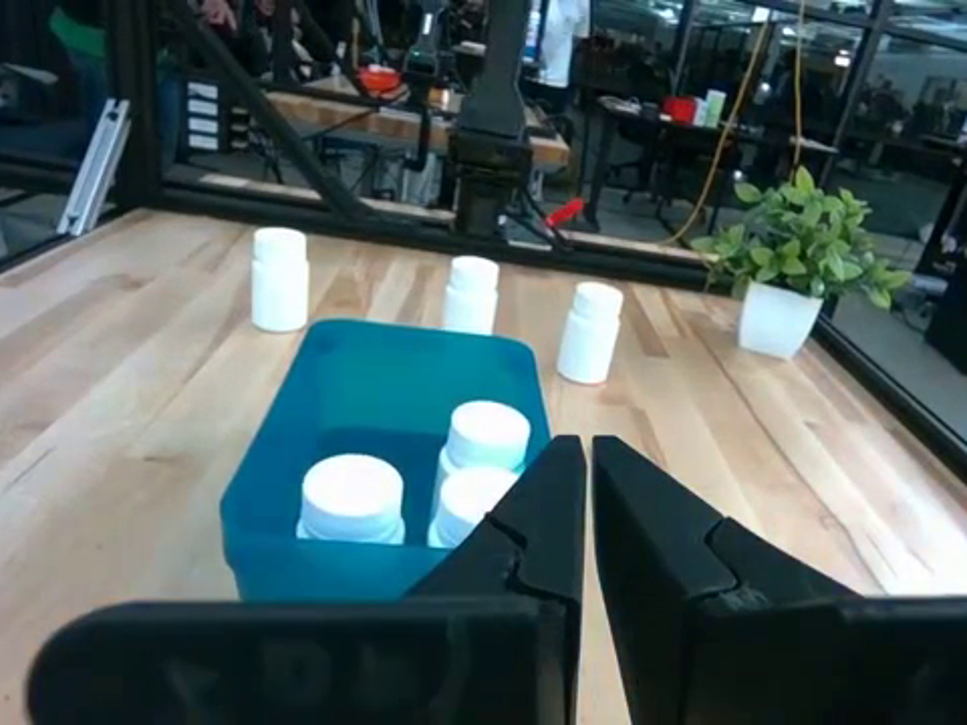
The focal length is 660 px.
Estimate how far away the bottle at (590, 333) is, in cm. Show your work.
Physical size ≈ 7.4 cm
Edges: (579, 381), (602, 285)
Apparent size = √((602 - 579)² + (381 - 285)²) = 99 px
Depth = focal length × physical size / apparent size = 660 × 7.4 / 99 = 49.3 cm
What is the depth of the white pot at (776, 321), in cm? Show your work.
Physical size ≈ 6.0 cm
Edges: (742, 314), (809, 330)
Apparent size = √((809 - 742)² + (330 - 314)²) = 69 px
Depth = focal length × physical size / apparent size = 660 × 6.0 / 69 = 57.4 cm
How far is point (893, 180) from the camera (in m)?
3.778
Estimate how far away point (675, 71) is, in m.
3.671
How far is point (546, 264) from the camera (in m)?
0.734
